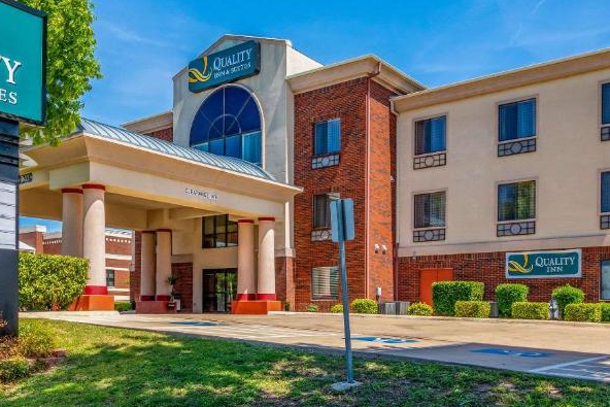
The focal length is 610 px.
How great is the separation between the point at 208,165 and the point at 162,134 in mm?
13168

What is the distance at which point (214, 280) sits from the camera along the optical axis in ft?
110

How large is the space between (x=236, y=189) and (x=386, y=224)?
7825mm

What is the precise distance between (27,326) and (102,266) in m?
10.1

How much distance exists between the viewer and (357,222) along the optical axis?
2819cm

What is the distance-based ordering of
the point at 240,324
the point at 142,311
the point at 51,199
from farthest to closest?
the point at 142,311 > the point at 51,199 > the point at 240,324

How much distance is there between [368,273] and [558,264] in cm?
828

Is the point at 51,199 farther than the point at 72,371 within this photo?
Yes

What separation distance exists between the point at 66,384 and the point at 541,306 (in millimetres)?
20450

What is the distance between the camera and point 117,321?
17.1m

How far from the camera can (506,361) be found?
10.3 m

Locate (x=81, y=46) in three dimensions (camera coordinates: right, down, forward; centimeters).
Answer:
(-540, -380, 1463)

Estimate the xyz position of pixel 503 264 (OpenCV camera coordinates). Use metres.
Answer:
(8.86, 2.71, 27.05)

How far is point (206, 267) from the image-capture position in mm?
33375

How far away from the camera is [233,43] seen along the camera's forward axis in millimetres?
33405

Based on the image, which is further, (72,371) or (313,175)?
(313,175)

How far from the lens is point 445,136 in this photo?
29615 mm

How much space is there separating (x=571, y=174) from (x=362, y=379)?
20795 mm

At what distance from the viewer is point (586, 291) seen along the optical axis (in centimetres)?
2476

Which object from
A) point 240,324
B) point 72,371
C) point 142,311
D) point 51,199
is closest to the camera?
point 72,371

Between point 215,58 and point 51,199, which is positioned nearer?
point 51,199

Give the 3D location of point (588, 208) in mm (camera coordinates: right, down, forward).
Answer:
(11818, 209, 25149)

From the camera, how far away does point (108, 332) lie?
13.0 meters
